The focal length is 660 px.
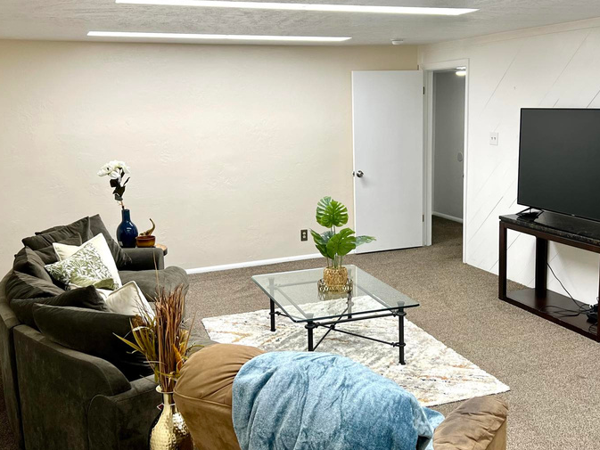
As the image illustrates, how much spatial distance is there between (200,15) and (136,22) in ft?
2.00

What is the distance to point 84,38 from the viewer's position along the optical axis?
19.6 feet

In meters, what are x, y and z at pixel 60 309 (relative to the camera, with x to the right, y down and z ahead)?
(-1.02, 0.36, 2.88)

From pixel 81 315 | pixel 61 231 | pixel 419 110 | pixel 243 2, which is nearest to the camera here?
pixel 81 315

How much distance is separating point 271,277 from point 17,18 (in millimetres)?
2520

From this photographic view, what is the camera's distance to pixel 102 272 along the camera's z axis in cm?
413

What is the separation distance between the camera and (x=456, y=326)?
16.3 ft

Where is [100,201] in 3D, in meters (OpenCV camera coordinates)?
(-1.93, -0.23, 6.50)

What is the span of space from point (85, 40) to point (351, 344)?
3758 mm

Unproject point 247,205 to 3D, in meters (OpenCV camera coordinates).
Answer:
(-0.56, -0.21, 7.06)

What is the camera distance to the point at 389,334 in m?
4.83

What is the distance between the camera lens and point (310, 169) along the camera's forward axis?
7.25 meters

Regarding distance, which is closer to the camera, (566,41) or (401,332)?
(401,332)

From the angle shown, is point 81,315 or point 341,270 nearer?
point 81,315

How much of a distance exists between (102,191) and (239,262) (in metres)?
1.59

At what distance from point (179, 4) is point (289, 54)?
310cm

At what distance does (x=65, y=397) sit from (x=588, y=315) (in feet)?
12.5

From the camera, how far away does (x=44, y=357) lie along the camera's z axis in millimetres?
2888

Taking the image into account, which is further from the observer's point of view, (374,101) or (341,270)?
(374,101)

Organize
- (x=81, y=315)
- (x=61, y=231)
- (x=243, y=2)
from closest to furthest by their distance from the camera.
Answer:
(x=81, y=315), (x=243, y=2), (x=61, y=231)

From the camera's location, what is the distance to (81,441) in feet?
9.07

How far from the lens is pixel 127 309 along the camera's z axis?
121 inches

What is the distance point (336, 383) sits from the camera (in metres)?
1.84
